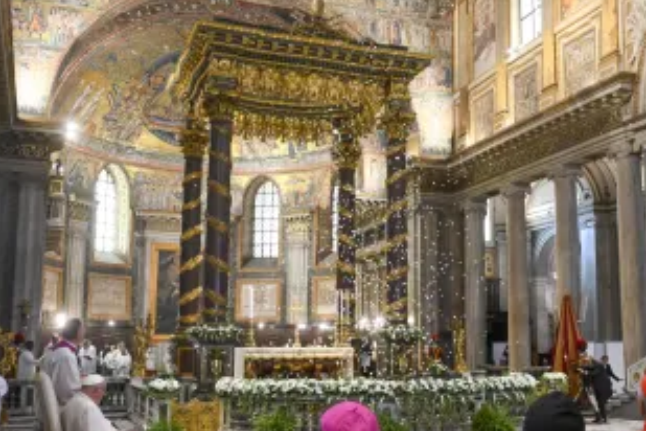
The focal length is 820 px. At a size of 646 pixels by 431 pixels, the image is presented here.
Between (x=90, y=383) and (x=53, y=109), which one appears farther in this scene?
(x=53, y=109)

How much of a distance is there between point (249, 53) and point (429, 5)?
951 cm

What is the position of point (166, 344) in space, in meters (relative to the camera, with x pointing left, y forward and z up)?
(5.01, 27.09, -4.17)

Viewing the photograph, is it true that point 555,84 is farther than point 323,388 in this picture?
Yes

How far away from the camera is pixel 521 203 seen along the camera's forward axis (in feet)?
67.2

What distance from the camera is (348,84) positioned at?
16.6 metres

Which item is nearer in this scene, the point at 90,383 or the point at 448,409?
the point at 90,383

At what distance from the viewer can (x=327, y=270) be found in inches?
1122

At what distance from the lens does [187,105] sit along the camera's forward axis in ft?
57.8

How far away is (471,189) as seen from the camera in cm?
2237

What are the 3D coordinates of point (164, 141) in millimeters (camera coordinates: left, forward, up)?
(5162, 27736, 2439)

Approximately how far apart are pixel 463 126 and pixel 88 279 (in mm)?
12679

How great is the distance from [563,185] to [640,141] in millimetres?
2769

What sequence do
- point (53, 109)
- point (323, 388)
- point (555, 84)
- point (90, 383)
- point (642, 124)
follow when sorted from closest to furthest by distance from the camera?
point (90, 383) → point (323, 388) → point (642, 124) → point (555, 84) → point (53, 109)

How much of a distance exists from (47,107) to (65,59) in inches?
55.7

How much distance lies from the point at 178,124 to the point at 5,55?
11.6 meters

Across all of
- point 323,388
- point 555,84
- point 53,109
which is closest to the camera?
point 323,388

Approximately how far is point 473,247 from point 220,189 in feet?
30.6

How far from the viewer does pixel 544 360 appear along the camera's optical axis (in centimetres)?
2603

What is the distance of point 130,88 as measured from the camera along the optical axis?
83.3 ft

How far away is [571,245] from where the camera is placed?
18120 millimetres

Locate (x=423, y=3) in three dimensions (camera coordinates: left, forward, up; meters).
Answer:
(-2.92, 23.50, 6.13)

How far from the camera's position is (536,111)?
19035 millimetres
